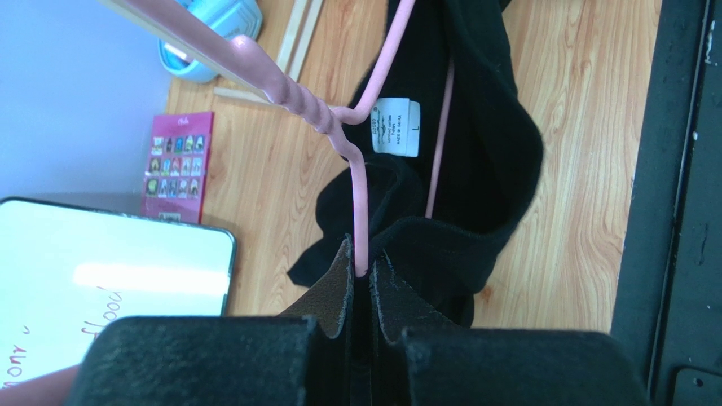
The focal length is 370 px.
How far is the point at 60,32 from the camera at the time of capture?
0.504 meters

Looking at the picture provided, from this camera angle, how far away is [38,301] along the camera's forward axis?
1.518 feet

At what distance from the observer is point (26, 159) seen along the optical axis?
0.490 m

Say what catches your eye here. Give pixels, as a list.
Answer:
- white label [396,127]

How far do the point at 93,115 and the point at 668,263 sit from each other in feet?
2.484

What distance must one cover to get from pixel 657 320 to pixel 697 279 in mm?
49

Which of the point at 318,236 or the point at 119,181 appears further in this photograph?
the point at 119,181

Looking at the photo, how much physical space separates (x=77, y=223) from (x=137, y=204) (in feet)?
0.534

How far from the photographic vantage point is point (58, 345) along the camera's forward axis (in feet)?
1.525

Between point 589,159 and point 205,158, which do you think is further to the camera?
point 205,158

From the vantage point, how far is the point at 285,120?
537 mm

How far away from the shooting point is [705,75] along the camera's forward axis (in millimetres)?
337

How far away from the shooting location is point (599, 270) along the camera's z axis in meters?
0.352

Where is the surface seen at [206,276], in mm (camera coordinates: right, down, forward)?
(-221, 96, 505)

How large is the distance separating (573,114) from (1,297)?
2.324 ft

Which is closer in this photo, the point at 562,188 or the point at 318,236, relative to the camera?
the point at 562,188

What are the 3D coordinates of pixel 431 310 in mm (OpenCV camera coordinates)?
(14, 22, 79)

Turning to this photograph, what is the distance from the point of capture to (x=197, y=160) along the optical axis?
594 millimetres
